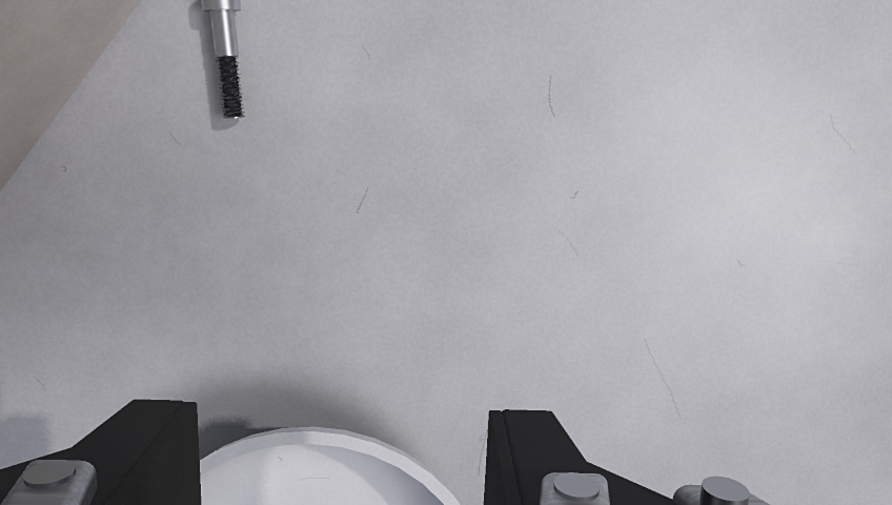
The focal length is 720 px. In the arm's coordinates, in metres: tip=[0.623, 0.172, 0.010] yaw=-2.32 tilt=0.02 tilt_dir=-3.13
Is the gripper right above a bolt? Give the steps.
Bolt: at (226, 52)
Spot straight below the gripper: (376, 300)
Gap right in the picture: about -0.032 m
Gap up in the picture: about 0.055 m
Picture right, in the arm's axes = (cos(yaw), sin(yaw)) = (cos(-2.32), sin(-2.32)) = (-0.681, -0.732)
Picture up, in the arm's axes = (-sin(yaw), cos(yaw)) = (0.732, -0.681)
Move = gap right * picture right + gap up * picture up = -0.032 * (-0.681, -0.732) + 0.055 * (0.732, -0.681) = (0.062, -0.014) m
Goal = tip + move = (0.623, 0.172) + (0.062, -0.014) = (0.685, 0.158) m
Length of the move = sqrt(0.062^2 + (-0.014)^2) = 0.064 m
Lined up (within 0.02 m)? 0.064 >= 0.02, so no
